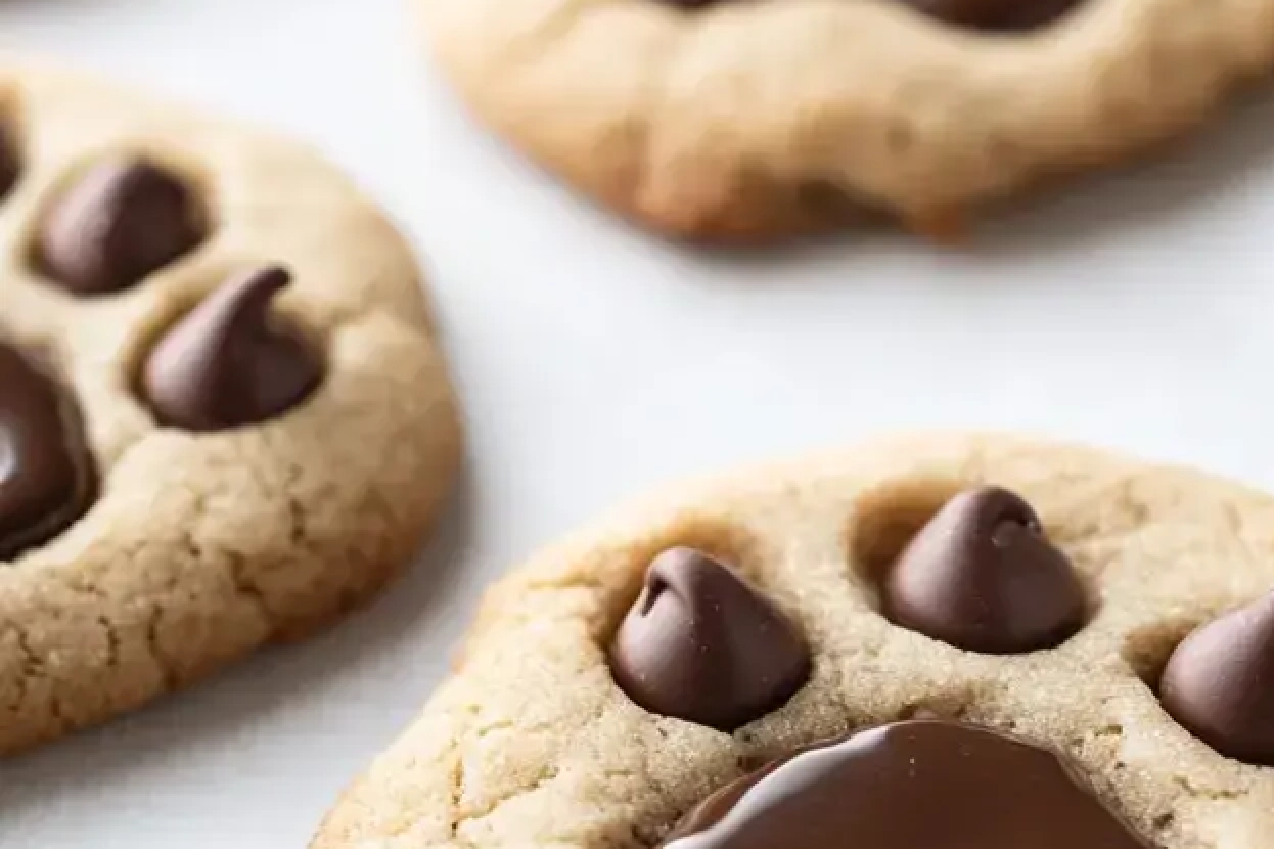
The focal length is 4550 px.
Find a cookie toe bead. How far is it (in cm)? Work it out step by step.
Location: (986, 579)
Edges: (896, 561), (1084, 596)
Apparent size = sqrt((1084 - 896)**2 + (596 - 561)**2) = 191 px
Real size ~ 1.1 cm
Distance = focal length * real size / apparent size = 4550 * 1.1 / 191 = 26.2 cm
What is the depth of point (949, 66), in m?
0.31
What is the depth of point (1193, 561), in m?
0.28
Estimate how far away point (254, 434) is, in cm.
28.5
